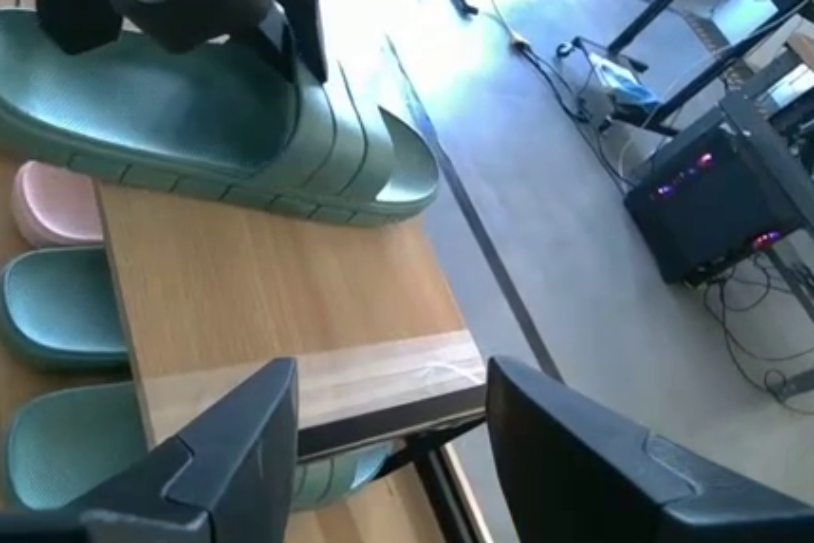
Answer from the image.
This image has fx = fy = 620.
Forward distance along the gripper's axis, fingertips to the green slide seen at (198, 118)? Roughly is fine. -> Around 23cm forward.
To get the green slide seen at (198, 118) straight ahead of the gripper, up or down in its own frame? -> Go up.
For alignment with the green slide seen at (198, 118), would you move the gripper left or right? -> Looks like left.
